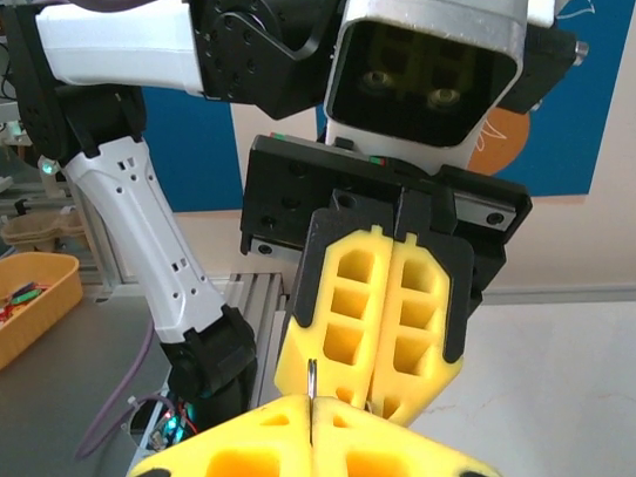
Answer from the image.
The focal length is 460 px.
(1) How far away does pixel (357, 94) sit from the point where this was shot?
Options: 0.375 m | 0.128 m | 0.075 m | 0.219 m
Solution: 0.128 m
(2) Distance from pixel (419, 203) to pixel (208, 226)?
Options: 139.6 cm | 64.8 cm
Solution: 64.8 cm
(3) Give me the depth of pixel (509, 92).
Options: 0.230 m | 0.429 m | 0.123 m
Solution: 0.123 m
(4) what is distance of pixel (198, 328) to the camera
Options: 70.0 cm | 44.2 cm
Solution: 44.2 cm
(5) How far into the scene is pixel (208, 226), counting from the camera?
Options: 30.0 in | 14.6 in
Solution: 30.0 in
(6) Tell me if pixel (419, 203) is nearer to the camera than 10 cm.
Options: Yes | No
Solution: No
